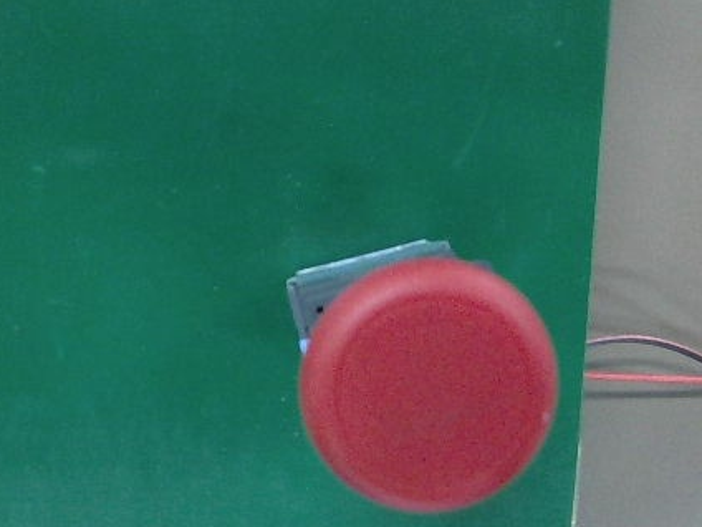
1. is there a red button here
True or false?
True
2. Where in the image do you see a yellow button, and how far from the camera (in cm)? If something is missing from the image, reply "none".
none
